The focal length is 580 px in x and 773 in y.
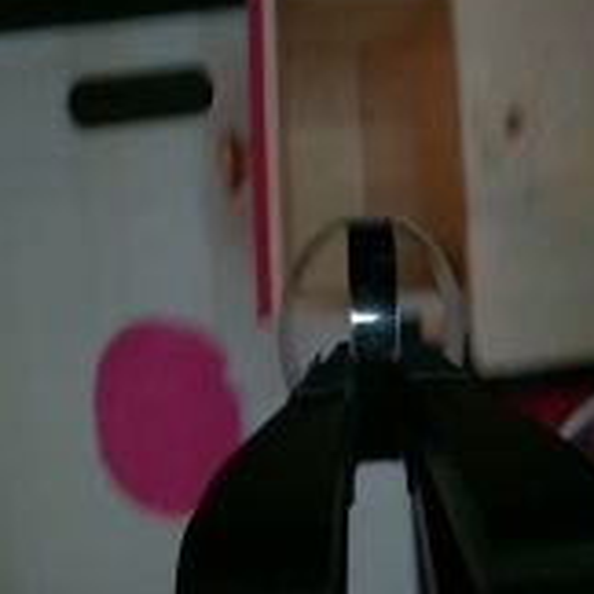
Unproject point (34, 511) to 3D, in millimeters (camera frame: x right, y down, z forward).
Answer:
(-148, 91, 336)

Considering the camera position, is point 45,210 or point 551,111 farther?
point 45,210

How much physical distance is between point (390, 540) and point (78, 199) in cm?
23.3

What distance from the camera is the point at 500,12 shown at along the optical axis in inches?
9.20

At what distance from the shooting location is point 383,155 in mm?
325

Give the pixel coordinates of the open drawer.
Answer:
[357,122]

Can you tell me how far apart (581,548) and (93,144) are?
0.31 metres

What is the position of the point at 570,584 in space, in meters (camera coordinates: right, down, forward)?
(0.034, 0.027, 0.068)

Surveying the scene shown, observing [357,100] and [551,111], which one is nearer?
[551,111]

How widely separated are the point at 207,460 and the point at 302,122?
6.09 inches

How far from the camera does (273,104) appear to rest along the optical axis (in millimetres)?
264

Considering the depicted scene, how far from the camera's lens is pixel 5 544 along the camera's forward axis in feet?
1.11

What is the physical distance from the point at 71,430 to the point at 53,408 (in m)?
0.01

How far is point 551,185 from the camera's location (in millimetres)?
237

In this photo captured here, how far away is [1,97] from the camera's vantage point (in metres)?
0.33

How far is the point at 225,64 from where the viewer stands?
32.2 centimetres

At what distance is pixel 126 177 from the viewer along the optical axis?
1.068 ft
